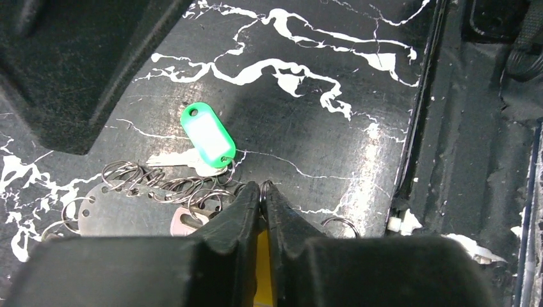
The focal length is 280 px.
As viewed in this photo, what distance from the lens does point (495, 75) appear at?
0.17 metres

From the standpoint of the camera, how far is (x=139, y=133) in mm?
183

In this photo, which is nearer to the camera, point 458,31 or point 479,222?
point 479,222

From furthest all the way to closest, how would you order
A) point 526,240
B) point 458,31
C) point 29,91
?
1. point 458,31
2. point 526,240
3. point 29,91

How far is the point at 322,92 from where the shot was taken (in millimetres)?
178

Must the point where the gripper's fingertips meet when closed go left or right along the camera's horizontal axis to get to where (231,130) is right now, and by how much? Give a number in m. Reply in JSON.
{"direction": "left", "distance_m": 0.020}

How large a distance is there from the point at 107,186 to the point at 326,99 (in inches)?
5.67

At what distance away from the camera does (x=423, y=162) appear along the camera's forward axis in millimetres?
165

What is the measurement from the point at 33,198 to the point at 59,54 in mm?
163

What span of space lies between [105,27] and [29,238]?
0.575 ft

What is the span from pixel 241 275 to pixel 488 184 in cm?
17.1

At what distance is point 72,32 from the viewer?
0.06 m

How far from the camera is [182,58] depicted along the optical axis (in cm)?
19.4

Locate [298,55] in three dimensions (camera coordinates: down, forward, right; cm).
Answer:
(-6.8, 18.6, 2.1)

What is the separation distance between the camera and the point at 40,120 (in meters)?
0.07

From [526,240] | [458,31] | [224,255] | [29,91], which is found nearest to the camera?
[224,255]

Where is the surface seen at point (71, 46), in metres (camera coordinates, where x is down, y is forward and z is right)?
(-0.026, 0.064, -0.046)

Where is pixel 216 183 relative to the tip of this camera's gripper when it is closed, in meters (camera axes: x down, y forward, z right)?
(-0.001, 0.021, -0.028)

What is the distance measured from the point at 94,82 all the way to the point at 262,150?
11.1cm

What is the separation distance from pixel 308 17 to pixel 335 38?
0.082 feet

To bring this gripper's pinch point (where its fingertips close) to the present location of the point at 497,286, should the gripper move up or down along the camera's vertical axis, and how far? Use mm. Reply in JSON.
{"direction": "down", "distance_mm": 52}

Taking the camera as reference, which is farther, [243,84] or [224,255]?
[243,84]

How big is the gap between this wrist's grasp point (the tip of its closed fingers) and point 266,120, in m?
0.05

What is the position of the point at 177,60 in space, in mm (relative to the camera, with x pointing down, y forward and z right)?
(-67, 194, -63)

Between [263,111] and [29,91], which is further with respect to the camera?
[263,111]

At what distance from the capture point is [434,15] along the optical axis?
7.26 inches

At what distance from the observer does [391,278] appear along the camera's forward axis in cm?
3.0
